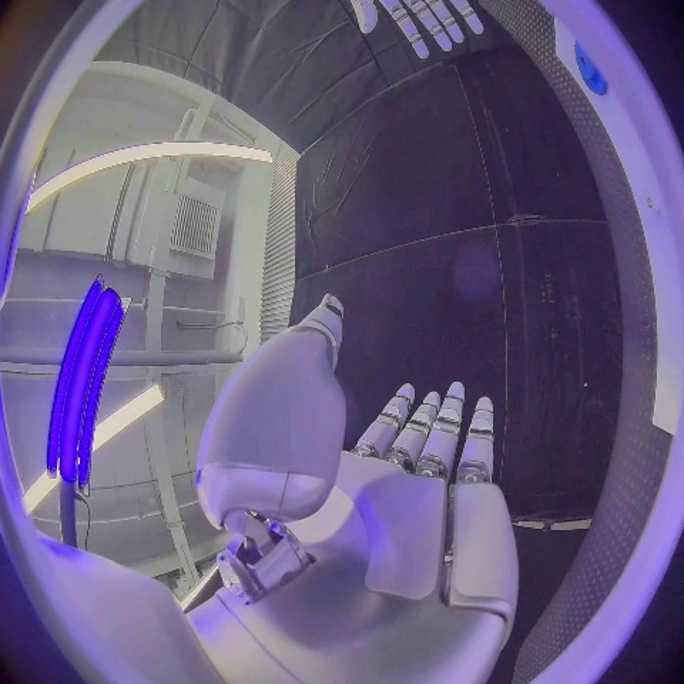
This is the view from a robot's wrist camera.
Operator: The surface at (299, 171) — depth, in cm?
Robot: 116.9
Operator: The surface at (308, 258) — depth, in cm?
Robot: 111.0
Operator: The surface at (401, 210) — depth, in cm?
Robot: 68.4
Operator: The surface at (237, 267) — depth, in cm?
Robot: 201.2
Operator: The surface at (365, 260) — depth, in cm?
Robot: 79.4
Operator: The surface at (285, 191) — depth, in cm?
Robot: 131.7
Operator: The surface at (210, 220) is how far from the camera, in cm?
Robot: 183.1
